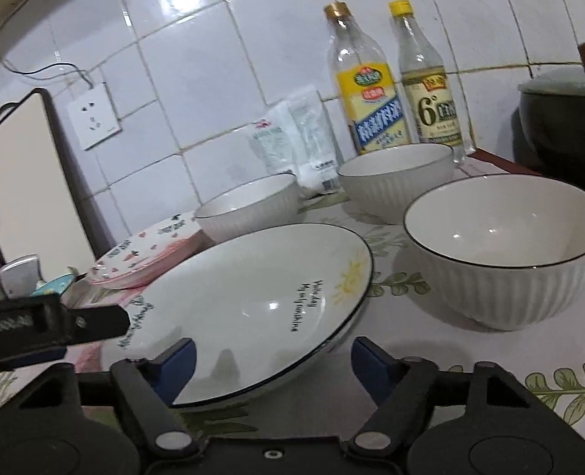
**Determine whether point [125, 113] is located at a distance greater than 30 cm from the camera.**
Yes

